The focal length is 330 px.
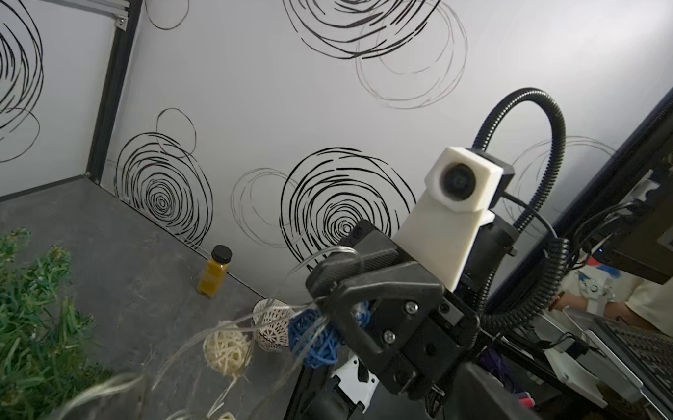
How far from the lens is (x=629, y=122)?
0.617m

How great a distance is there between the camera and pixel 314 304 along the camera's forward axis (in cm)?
18.7

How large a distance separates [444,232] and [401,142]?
1.620 ft

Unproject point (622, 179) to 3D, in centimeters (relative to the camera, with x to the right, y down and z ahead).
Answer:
(47.6, -5.2, 62.1)

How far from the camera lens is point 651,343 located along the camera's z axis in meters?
0.610

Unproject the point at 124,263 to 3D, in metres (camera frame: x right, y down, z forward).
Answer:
(-0.452, 0.106, 0.655)

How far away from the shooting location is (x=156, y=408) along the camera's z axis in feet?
1.617

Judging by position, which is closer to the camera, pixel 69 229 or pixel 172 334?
pixel 172 334

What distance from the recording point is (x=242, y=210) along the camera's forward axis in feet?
2.651

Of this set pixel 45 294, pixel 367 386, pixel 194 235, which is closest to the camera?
pixel 45 294

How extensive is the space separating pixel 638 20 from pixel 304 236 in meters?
0.689

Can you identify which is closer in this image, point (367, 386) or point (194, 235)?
point (367, 386)

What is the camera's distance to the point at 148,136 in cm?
79.5

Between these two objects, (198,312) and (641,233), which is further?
(198,312)

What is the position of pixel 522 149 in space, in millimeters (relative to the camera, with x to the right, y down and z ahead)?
(339, -108, 657)

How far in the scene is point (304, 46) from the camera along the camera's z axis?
2.183 ft

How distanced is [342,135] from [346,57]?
0.484ft

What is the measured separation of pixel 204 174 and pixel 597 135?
805 mm

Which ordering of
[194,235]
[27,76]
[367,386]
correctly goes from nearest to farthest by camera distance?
1. [367,386]
2. [27,76]
3. [194,235]

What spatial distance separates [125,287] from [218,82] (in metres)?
0.458

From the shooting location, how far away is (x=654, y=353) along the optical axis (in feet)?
1.912

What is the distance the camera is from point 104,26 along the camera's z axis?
2.175 ft

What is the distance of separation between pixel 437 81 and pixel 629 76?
11.52 inches
